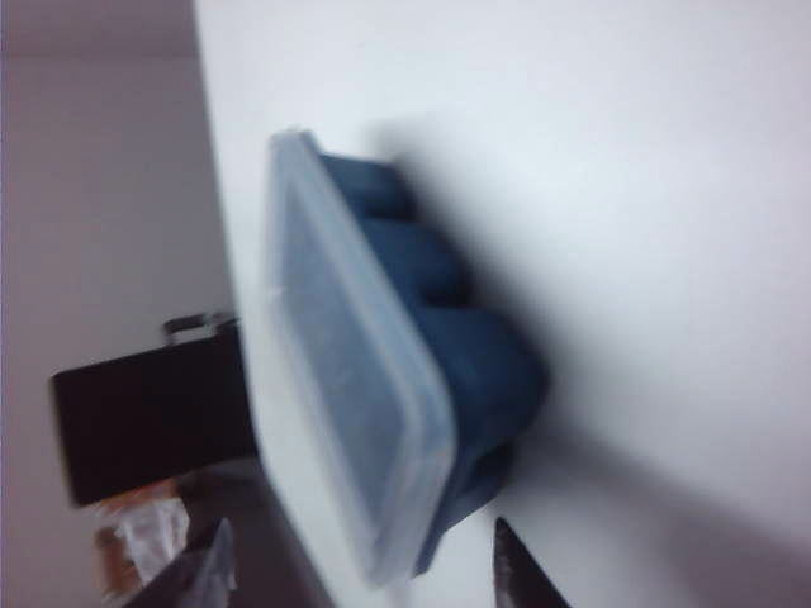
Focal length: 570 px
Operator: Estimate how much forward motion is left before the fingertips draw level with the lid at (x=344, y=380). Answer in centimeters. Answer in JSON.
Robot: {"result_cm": 6.0}
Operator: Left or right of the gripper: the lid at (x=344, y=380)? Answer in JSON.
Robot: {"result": "left"}
